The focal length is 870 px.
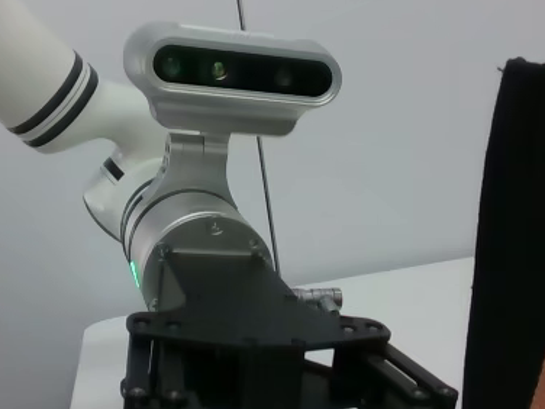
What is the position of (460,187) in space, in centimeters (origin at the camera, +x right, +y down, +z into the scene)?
(18.4, -1.6, 87.2)

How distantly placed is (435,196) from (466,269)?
82mm

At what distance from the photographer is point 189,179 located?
44.9 cm

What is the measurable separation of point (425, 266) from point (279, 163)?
0.565 feet

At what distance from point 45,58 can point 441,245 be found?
49.8 cm

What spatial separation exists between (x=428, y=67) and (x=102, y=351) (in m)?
0.41

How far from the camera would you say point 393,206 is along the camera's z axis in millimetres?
866

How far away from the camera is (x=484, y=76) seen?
86.0 cm

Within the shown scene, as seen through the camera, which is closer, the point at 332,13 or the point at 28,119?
the point at 28,119

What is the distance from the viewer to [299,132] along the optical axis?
84.4 cm

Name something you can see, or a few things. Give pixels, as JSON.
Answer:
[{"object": "bag", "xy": [509, 258]}]

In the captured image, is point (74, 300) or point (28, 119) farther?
point (74, 300)

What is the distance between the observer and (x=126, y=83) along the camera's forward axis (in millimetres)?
819

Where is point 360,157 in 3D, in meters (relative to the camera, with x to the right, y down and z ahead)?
(0.085, -0.046, 0.855)

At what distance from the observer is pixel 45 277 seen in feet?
2.74

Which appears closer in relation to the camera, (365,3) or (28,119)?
(28,119)

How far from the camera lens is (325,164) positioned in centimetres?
85.2

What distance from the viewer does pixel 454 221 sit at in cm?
87.5
